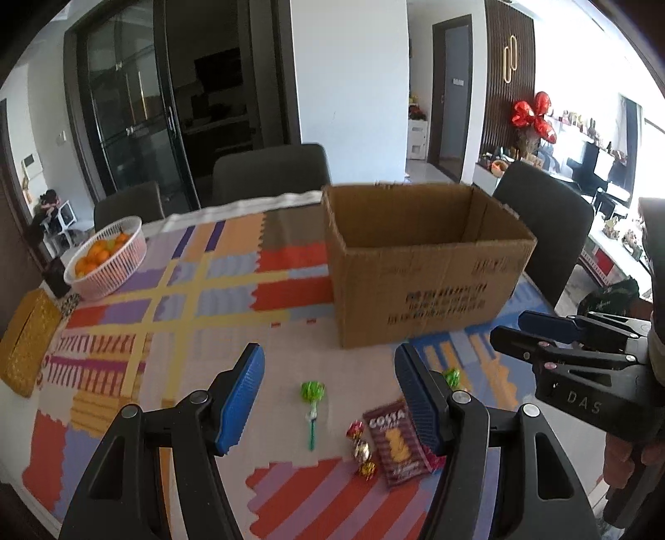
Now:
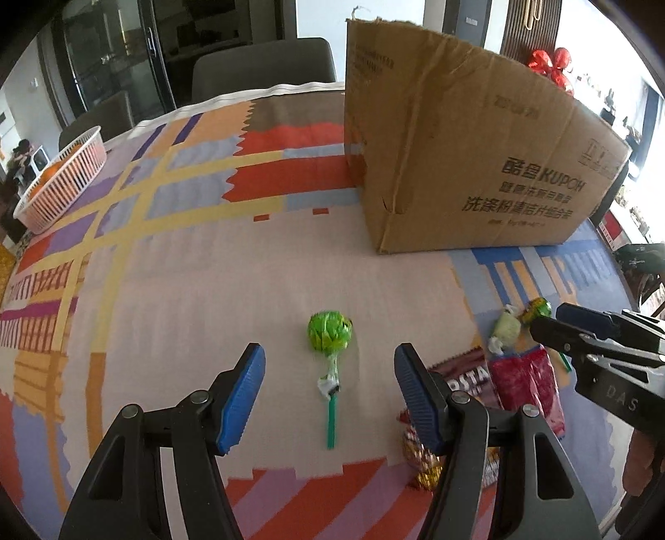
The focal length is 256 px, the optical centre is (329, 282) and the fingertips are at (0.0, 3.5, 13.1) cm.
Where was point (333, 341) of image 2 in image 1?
[314, 395]
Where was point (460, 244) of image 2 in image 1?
[398, 337]
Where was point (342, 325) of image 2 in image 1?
[318, 387]
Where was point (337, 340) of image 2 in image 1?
[315, 395]
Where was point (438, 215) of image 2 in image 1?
[373, 327]
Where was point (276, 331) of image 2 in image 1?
[283, 391]
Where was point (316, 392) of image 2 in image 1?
[303, 422]
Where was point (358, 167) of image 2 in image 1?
[332, 293]
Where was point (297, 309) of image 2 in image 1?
[296, 380]
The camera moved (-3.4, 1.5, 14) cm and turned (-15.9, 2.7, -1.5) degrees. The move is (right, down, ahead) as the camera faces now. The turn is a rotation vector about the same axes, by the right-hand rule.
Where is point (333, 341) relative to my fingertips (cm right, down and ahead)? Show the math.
In image 1: (314, 395)
Lens distortion: too large to triangulate
Depth ≈ 13.4 cm
Right of the camera = (x - centre x) * depth / focal length = (333 - 329) * 13.4 / 256 = 0.2 cm
Down from the camera = (y - centre y) * depth / focal length = (341 - 282) * 13.4 / 256 = 3.1 cm
From the fingertips = (right, down, depth) - fingertips = (0.2, 3.1, 13.4) - (0.0, 3.5, 13.1) = (0.2, -0.4, 0.3) cm
Would the fingertips close on that exact spot? yes
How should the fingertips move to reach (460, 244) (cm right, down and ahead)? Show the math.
In image 1: (398, 337)
Lens distortion: too large to triangulate
Depth ≈ 18.0 cm
Right of the camera ≈ 10.3 cm
Down from the camera ≈ -3.0 cm
From the fingertips = (right, down, depth) - fingertips = (10.3, -3.0, 18.0) - (0.0, 3.5, 13.1) = (10.3, -6.5, 4.9) cm
Would the fingertips close on that exact spot? no
